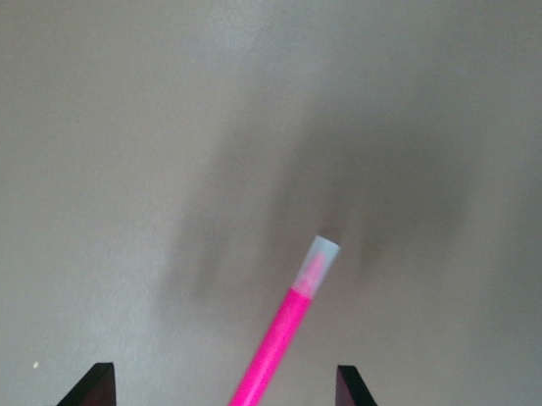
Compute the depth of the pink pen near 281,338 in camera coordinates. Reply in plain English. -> Relative to the camera, the pink pen near 281,338 sits at a depth of 232 mm.
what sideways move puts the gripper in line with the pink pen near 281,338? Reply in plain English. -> The arm's lateral step to align the jaws with the pink pen near 281,338 is 28 mm right.
